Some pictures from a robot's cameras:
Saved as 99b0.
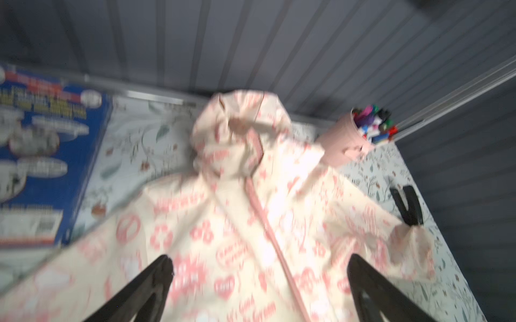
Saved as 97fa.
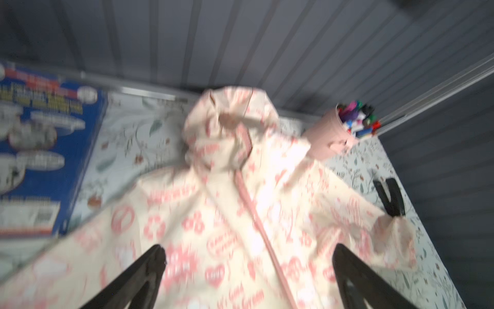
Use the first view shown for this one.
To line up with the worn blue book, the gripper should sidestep left.
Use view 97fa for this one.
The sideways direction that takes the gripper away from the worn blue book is right.
